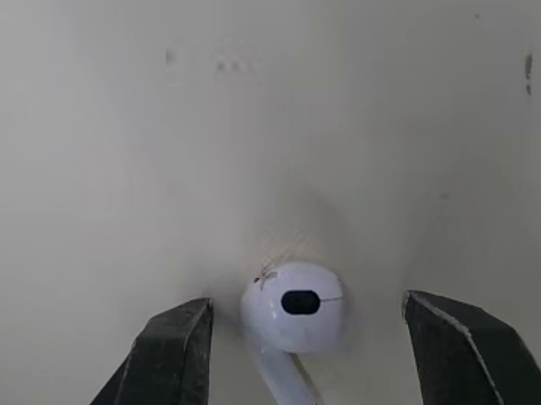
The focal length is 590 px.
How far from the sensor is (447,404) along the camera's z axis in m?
0.079

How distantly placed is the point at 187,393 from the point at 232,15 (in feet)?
0.183

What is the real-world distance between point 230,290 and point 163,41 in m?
0.042

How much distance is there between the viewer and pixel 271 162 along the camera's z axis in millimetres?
96

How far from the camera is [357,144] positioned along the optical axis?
9.6 centimetres

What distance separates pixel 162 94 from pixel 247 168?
1.8 centimetres

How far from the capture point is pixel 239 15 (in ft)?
0.298

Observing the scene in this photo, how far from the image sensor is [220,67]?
3.64 inches

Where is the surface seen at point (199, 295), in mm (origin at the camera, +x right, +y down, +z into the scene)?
(-12, 16, 100)

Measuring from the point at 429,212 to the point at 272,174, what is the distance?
27mm

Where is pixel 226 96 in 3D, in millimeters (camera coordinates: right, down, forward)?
(-7, -16, 93)

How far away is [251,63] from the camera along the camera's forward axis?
0.304 feet

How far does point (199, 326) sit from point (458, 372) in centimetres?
3.5

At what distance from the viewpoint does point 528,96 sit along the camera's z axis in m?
0.096

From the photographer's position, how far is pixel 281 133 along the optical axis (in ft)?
0.312

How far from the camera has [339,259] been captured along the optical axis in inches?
3.92

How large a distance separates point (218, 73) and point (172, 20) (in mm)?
10

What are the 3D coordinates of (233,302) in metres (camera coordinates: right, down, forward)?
(-0.006, 0.018, 0.101)
